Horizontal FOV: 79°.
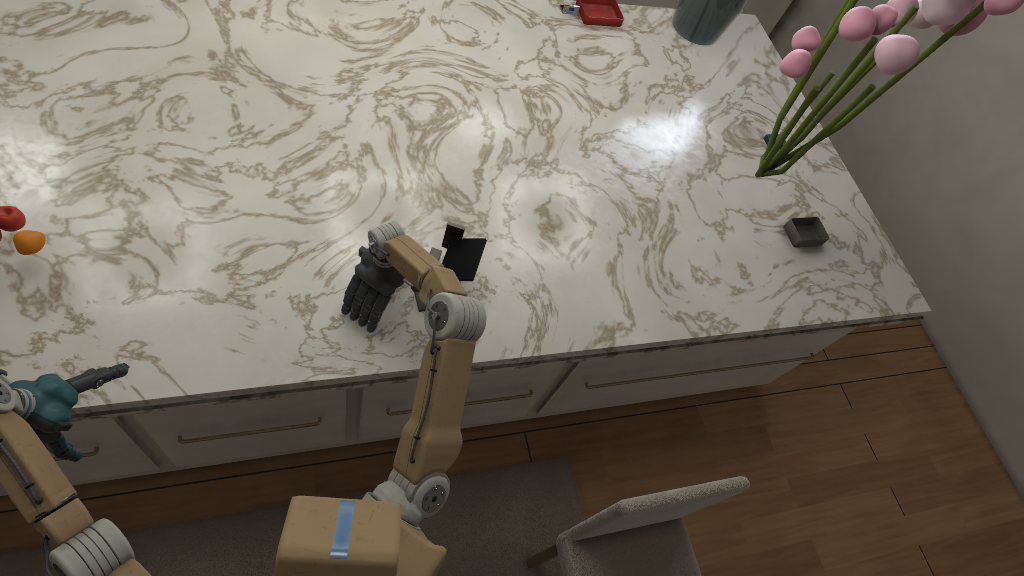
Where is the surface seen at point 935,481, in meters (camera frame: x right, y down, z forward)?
(2.038, 0.931, 2.978)

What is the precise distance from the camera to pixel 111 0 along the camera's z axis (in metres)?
2.059

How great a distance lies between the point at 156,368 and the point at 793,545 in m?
2.526

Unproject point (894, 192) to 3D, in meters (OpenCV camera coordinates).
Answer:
(2.222, -0.555, 3.594)

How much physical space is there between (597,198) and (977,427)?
8.504ft

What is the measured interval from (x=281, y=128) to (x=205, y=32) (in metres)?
0.485

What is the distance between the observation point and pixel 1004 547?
2.885 meters

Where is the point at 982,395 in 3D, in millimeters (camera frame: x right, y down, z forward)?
(2434, 556, 3202)

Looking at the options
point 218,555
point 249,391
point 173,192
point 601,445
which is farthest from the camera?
point 601,445

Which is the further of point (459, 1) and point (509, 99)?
point (459, 1)

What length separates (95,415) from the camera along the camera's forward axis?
145.5cm

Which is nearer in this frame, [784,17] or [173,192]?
[173,192]

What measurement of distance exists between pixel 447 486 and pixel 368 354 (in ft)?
1.685

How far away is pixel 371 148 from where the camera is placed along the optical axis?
6.578ft

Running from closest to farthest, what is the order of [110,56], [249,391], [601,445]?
1. [249,391]
2. [110,56]
3. [601,445]

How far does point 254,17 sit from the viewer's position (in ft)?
7.141

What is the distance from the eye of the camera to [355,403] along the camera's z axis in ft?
6.521

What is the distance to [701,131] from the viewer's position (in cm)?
244.4

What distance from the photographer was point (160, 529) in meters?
2.119

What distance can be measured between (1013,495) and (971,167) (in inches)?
64.87

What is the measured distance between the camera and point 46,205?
1645 mm

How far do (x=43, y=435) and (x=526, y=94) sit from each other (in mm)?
1784

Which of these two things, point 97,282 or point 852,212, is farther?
point 852,212
